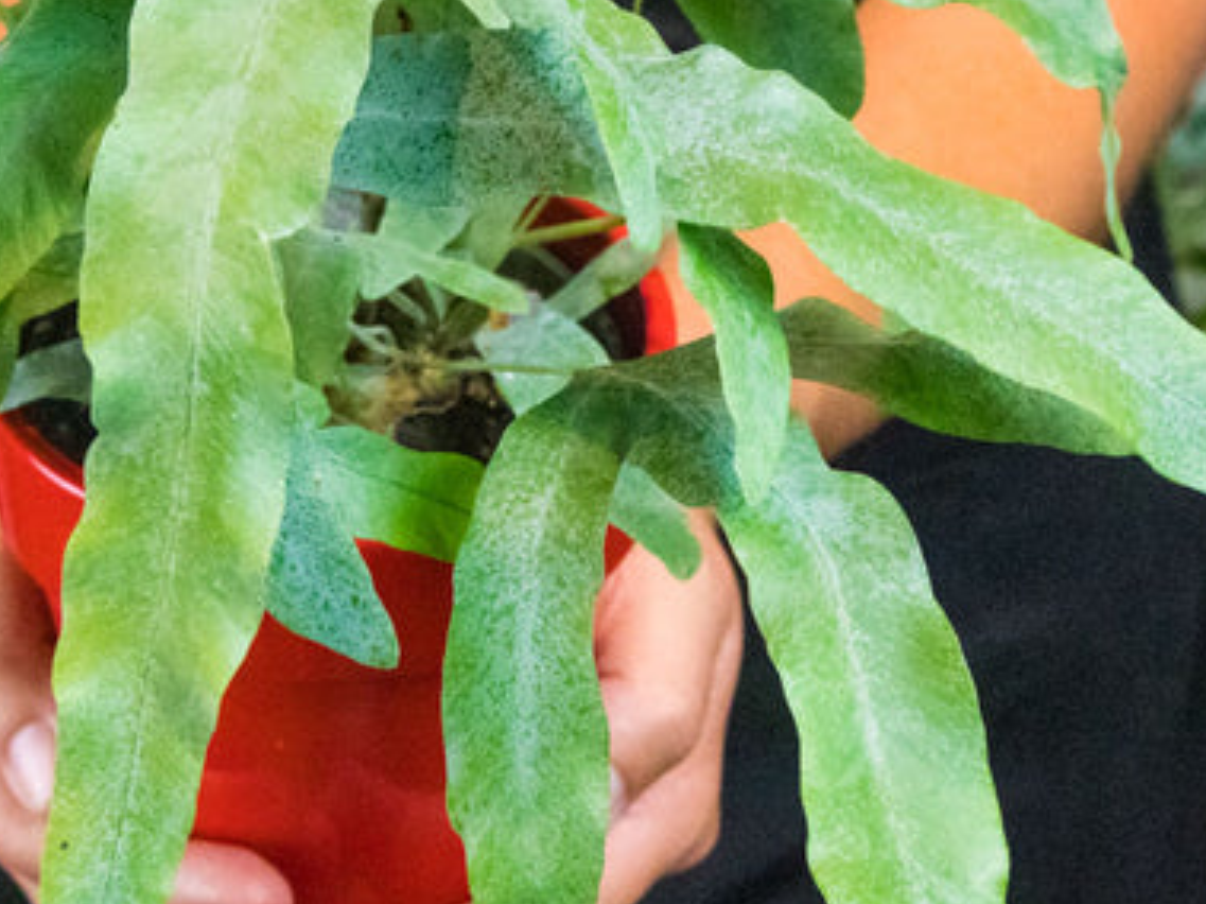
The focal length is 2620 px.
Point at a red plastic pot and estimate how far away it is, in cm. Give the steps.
Location: (313, 711)
Opposite edges: (20, 418), (466, 896)
Size in the image = sqrt((466 - 20)^2 + (896 - 418)^2) = 654 px
Real size: about 14.7 cm
Depth = focal length * real size / size in the image = 2620 * 14.7 / 654 = 58.9 cm
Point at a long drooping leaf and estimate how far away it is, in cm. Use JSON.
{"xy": [186, 405], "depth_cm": 41.5}
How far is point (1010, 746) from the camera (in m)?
0.823
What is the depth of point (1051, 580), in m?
0.835
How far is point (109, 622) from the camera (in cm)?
41.7
